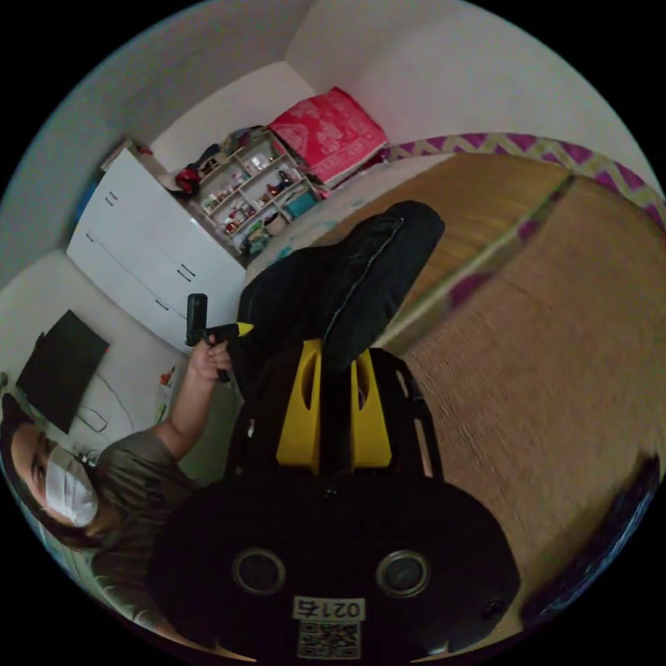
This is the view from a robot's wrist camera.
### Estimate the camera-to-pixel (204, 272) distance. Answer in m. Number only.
2.46

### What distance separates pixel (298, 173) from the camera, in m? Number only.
2.59

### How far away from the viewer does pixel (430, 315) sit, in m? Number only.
0.49

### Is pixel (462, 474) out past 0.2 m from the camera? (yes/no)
Yes.

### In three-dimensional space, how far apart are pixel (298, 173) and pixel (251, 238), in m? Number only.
1.26

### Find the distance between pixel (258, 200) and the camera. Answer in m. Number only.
2.72

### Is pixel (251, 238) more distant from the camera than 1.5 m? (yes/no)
Yes.

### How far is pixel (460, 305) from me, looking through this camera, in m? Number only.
0.45

